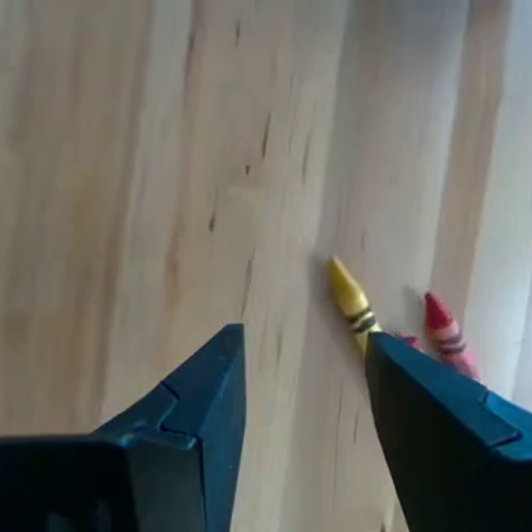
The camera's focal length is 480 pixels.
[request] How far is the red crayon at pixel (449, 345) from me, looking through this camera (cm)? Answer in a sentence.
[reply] The red crayon at pixel (449, 345) lies at roughly 16.6 centimeters from the camera.
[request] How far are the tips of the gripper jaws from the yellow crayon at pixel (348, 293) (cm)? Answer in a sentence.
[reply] The yellow crayon at pixel (348, 293) is located 4.6 centimeters from the end effector's fingertips.
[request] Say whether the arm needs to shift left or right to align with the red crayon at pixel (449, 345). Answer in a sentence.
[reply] The lateral correction needed for the red crayon at pixel (449, 345) is to the right.
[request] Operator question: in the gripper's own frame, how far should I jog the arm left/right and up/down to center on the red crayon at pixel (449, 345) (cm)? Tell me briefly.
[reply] It's 5.0 centimeters to the right and 2.8 centimeters down.
